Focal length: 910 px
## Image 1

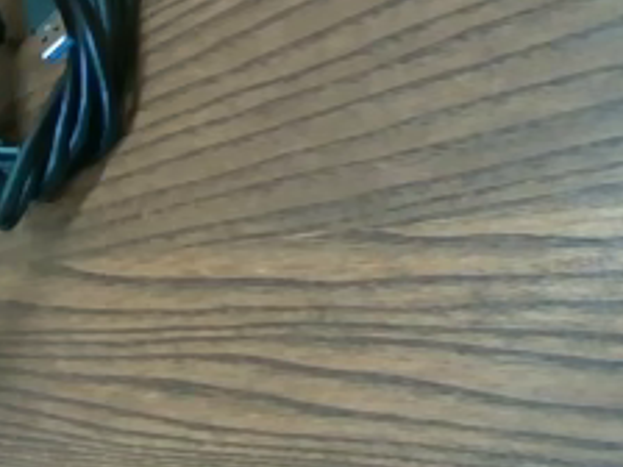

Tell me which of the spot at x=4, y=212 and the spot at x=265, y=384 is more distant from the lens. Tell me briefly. The spot at x=4, y=212 sits farther back.
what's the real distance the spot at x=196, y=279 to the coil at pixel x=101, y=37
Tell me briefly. Around 0.083 m, point to point.
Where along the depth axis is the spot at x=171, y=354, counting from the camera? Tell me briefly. 0.280 m from the camera.
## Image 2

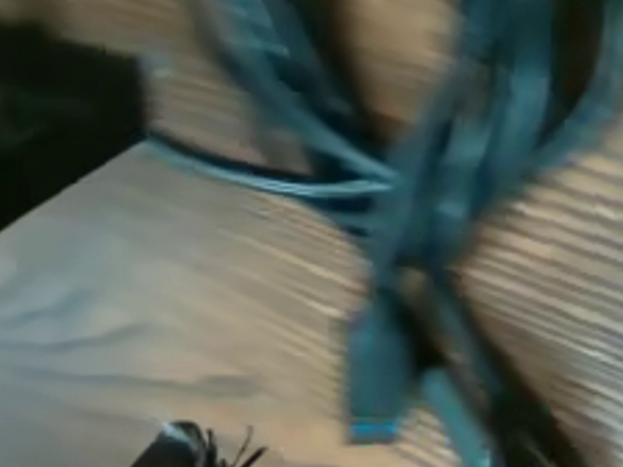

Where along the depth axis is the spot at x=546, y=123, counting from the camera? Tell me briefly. Maybe 0.158 m.
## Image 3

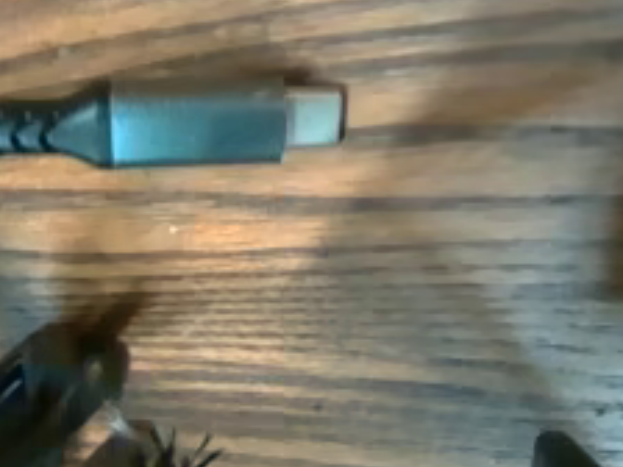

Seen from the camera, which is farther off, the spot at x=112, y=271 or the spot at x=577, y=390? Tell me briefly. I think the spot at x=112, y=271.
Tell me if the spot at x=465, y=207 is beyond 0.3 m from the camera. Nope.
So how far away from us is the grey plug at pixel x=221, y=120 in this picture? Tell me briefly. Somewhere near 0.116 m.
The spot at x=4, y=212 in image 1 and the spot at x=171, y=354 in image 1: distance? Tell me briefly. About 0.078 m apart.
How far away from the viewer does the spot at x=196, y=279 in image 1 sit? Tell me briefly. Somewhere near 0.275 m.
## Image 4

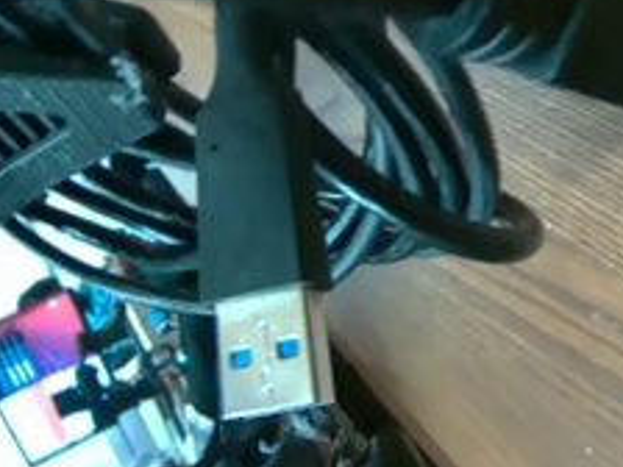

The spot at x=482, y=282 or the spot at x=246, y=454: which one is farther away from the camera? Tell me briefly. My answer is the spot at x=246, y=454.
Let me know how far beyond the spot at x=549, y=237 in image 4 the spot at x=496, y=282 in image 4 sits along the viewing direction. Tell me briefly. 0.044 m, approximately.
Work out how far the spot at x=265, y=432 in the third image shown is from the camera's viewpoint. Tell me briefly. Roughly 0.147 m from the viewpoint.
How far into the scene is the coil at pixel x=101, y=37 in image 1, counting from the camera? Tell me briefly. The coil at pixel x=101, y=37 in image 1 sits about 0.287 m away.
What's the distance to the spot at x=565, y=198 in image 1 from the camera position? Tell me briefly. The depth is 0.199 m.
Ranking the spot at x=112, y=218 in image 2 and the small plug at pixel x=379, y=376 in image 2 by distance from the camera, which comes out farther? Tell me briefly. The spot at x=112, y=218 in image 2 is further.
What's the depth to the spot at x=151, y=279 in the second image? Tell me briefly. I'd estimate 0.263 m.
